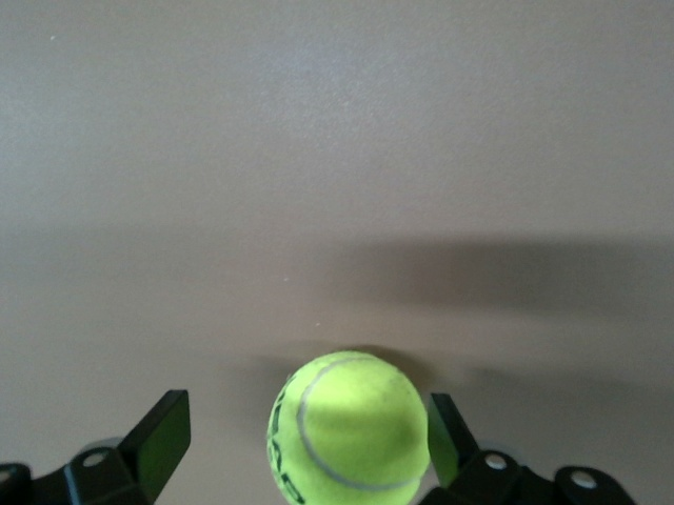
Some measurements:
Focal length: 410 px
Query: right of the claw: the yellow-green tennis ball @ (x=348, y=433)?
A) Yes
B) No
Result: A) Yes
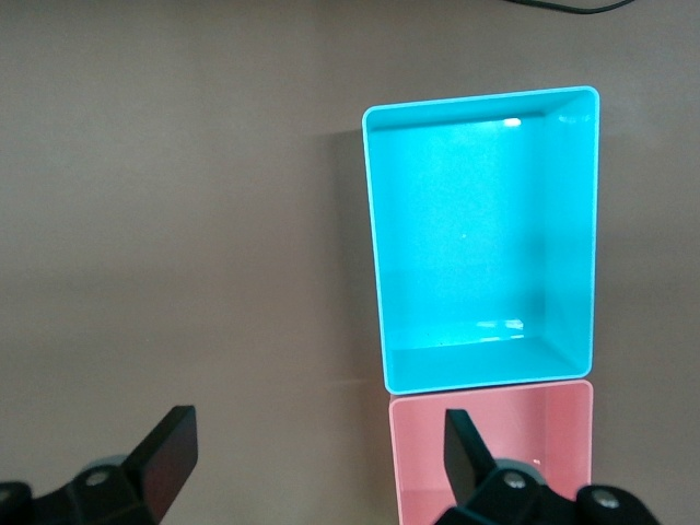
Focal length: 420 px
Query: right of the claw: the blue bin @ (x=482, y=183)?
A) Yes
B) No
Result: A) Yes
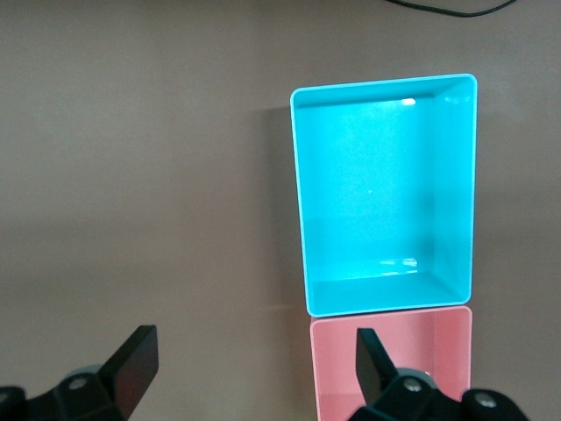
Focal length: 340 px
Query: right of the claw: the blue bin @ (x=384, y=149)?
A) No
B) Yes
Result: B) Yes
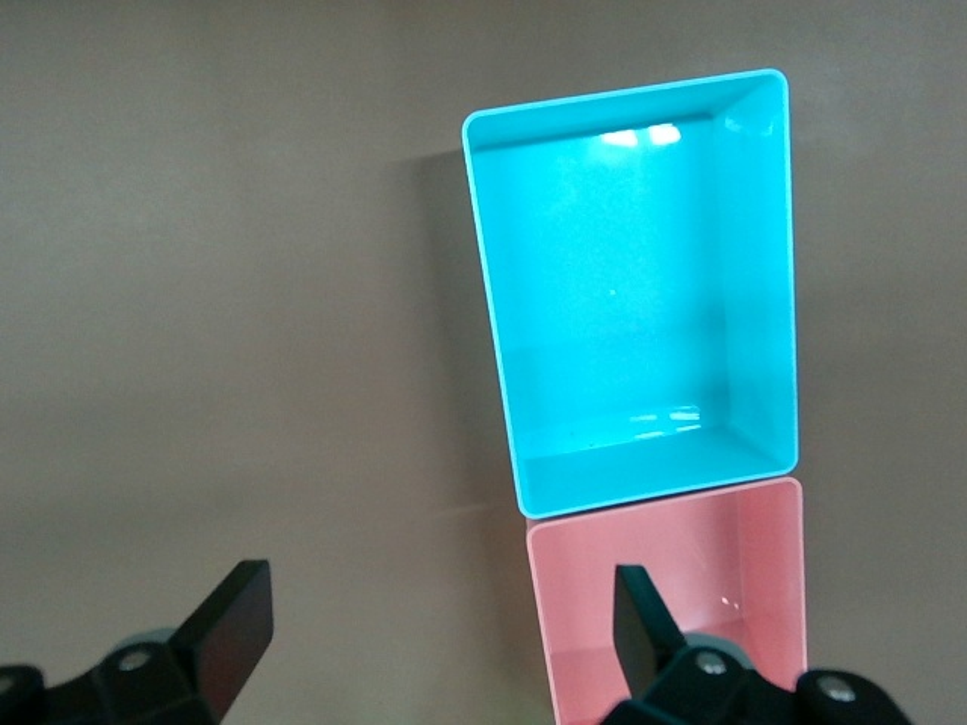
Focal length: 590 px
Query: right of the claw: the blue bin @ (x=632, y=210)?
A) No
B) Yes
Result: B) Yes
